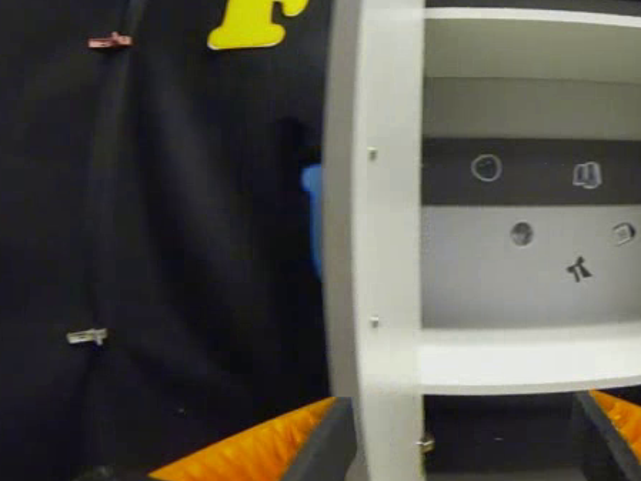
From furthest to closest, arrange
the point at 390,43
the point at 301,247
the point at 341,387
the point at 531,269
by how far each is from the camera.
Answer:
the point at 301,247 > the point at 531,269 > the point at 390,43 > the point at 341,387

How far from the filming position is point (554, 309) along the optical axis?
0.67m

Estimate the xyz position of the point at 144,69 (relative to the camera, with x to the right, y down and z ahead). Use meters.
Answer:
(-0.426, -0.410, 0.924)

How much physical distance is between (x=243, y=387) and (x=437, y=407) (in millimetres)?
454

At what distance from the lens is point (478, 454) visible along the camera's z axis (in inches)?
23.20

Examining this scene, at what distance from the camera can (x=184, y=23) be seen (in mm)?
917

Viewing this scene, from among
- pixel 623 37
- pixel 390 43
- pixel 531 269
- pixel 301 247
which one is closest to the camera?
pixel 390 43

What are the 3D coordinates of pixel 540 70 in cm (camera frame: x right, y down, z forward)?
(32.1, -29.1, 58.1)

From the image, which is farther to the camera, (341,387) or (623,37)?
(623,37)

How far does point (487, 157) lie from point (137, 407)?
1.02 metres

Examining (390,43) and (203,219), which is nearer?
(390,43)

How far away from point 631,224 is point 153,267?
95.0 cm

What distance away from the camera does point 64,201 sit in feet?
2.79

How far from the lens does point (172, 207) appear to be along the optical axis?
3.148ft

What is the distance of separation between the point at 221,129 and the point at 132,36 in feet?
1.17

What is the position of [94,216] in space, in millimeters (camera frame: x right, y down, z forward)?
(-506, -41, 925)

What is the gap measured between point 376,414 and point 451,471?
42.7 cm

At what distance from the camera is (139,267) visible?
976 millimetres

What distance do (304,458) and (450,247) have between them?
0.63 metres

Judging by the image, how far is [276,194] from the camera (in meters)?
0.93

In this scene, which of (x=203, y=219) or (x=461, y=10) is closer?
(x=461, y=10)

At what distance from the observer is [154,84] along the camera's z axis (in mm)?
926

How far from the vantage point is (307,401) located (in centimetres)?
98.8
